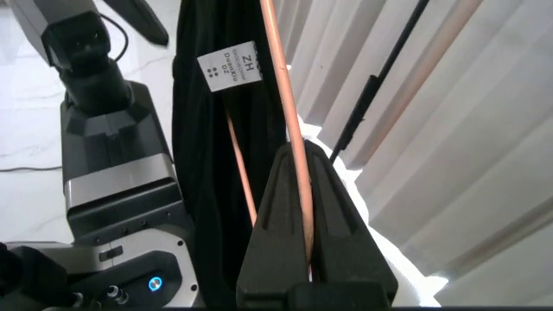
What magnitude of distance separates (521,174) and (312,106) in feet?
3.441

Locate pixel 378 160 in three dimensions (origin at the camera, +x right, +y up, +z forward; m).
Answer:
(0.525, -0.025, 1.396)

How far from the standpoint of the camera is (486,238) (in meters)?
1.003

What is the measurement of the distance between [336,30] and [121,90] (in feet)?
4.098

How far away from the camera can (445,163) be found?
1.080 m

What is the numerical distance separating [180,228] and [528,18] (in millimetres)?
1074

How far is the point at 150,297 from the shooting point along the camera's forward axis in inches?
12.92

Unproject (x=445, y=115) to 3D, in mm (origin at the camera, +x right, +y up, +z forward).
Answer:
(660, 153, 1058)

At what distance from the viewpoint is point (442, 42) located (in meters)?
1.029

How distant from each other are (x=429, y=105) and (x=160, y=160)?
108.3 cm

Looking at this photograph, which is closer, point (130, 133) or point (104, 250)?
point (104, 250)

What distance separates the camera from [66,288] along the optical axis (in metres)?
0.274

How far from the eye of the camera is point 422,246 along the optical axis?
121.8cm

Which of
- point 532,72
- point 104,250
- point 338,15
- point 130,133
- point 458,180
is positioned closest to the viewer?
point 104,250

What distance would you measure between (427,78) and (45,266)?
126.6cm

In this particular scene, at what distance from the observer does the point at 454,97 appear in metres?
1.019

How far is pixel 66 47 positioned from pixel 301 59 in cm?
153.0

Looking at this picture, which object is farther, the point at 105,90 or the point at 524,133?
the point at 524,133

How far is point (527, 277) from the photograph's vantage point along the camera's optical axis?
0.909 m

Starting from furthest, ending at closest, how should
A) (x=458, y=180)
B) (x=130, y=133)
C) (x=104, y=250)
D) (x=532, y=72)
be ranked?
(x=458, y=180) > (x=532, y=72) > (x=130, y=133) > (x=104, y=250)

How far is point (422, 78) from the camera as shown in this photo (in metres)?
1.135

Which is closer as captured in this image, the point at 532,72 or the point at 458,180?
the point at 532,72

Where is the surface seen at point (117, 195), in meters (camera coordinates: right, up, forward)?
(-0.215, -0.056, 0.383)
